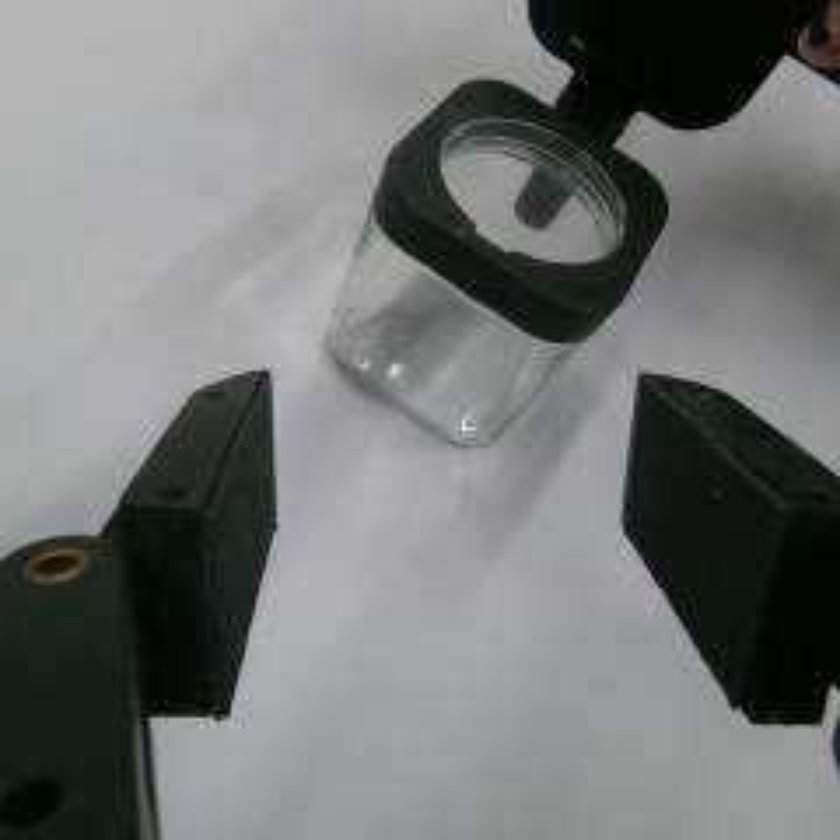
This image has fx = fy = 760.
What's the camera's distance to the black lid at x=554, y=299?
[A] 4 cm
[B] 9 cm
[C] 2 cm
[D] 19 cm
D
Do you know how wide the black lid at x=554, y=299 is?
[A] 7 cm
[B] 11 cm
A
